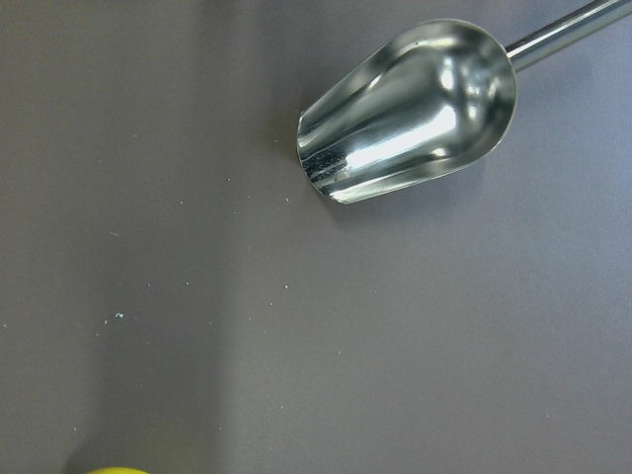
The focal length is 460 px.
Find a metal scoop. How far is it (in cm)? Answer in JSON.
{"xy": [415, 109], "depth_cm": 31.1}
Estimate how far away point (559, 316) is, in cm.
34.5
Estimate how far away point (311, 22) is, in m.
0.33
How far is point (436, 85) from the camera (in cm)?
31.1
